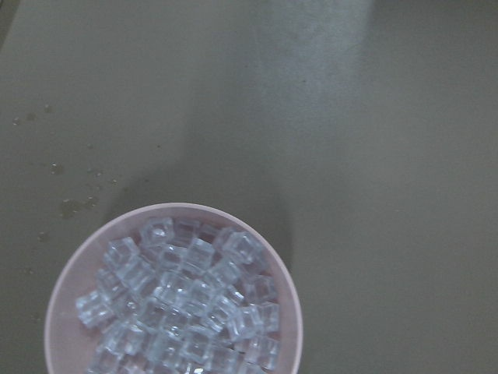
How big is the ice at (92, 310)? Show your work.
True size ≈ 2.8 cm
Endpoints: (83, 296), (101, 323)
Size in the image = √((101 − 83)² + (323 − 296)²) = 32 px
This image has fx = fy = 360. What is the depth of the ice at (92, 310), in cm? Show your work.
Distance from the camera = focal length × true size / size in the image = 360 × 2.8 / 32 = 31.5 cm
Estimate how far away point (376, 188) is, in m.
0.382
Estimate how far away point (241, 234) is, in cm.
29.9
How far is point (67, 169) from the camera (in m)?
0.391
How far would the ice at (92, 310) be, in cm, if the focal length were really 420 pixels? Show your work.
Distance from the camera = focal length × true size / size in the image = 420 × 2.8 / 32 = 36.8 cm
